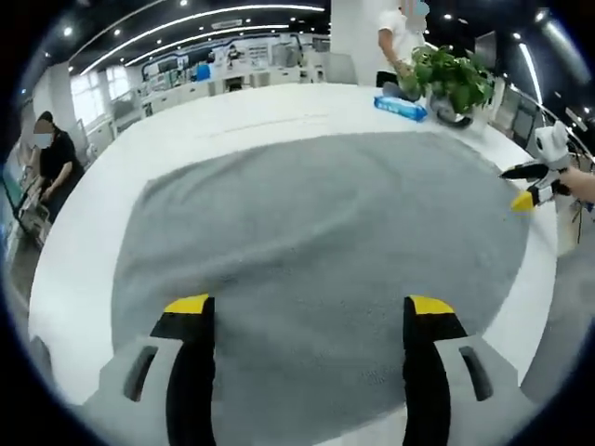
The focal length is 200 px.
Tell me how far into the scene the surface at (309, 156) sits, measured from the camera. (in centimeters) Number only.

27.1

How far into the scene is the surface at (184, 305), counting from the camera? (in centimeters) Number only.

8.8

Can you tell how far the surface at (336, 100) is from the camera? (in centimeters) Number only.

56.1

From the camera, how far is the surface at (349, 180)? (in centimeters) Number only.

23.1

Camera distance of the surface at (304, 285)? (in centimeters) Number only.

13.8

From the camera, how far is the surface at (154, 332)? (in centimeters) Number only.

6.1

how far is it the surface at (336, 100) to the surface at (154, 332)
(in centimeters) Number only.

68.6

Find the depth of the surface at (178, 97). (in centimeters) Number only.

168.4

